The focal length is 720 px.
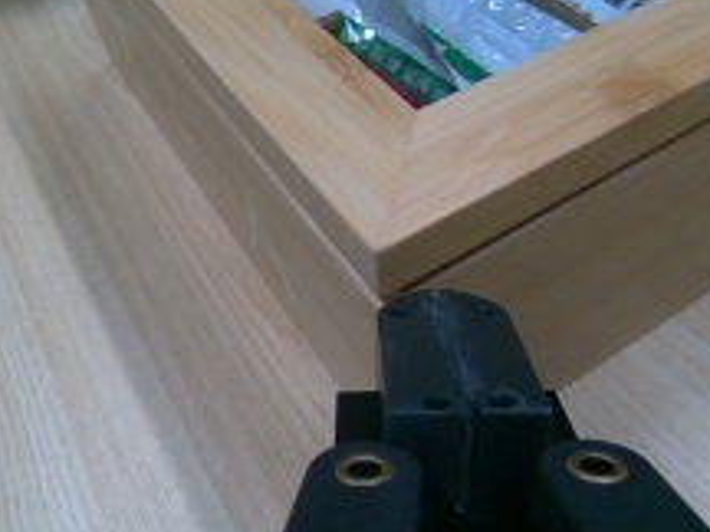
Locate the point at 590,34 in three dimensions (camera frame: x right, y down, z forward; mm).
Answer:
(44, -43, 134)

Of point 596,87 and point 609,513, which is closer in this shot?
point 609,513

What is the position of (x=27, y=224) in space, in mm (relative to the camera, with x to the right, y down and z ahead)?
(-113, -14, 249)

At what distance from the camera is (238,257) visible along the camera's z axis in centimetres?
22.8

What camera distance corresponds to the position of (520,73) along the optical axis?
5.07 inches

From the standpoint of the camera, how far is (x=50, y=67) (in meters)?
0.310

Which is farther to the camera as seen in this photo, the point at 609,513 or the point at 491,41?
the point at 491,41

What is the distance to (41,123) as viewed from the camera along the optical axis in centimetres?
28.6

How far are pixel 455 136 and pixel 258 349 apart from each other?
105 millimetres

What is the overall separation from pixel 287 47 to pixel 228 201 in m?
0.075

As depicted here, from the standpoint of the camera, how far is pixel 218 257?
229mm

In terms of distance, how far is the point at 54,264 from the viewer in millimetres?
236

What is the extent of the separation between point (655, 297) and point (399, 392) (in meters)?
0.123

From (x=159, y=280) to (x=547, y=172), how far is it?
14.5 centimetres

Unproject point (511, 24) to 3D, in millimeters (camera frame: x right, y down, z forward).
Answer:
(35, -53, 159)

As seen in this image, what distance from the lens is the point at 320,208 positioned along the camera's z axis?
0.122 m

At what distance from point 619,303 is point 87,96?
22.4 cm

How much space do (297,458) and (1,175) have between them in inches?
6.55

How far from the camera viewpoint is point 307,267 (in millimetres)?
154

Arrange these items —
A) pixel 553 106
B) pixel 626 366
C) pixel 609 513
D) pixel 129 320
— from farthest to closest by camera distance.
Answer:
pixel 129 320
pixel 626 366
pixel 553 106
pixel 609 513

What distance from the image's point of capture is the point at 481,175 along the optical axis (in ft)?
0.378

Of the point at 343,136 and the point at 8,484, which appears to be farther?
the point at 8,484

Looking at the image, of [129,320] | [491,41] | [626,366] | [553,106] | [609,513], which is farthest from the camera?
[129,320]
